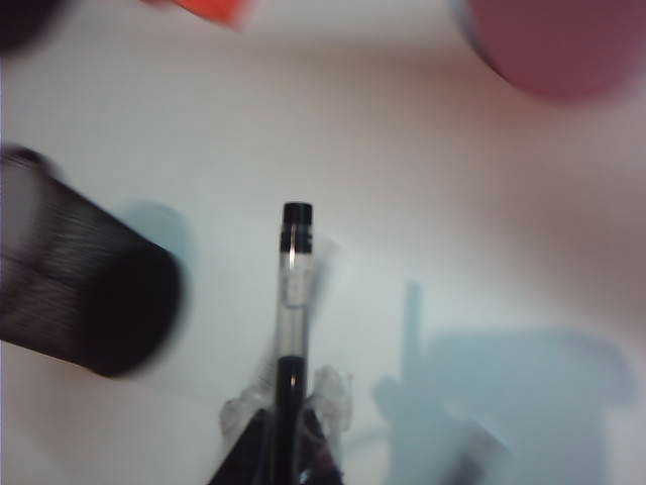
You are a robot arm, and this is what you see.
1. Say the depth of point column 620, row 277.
20.7cm
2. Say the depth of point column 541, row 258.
22.2cm
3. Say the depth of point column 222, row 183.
31.2cm
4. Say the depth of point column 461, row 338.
22.0cm
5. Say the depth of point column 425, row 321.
22.9cm
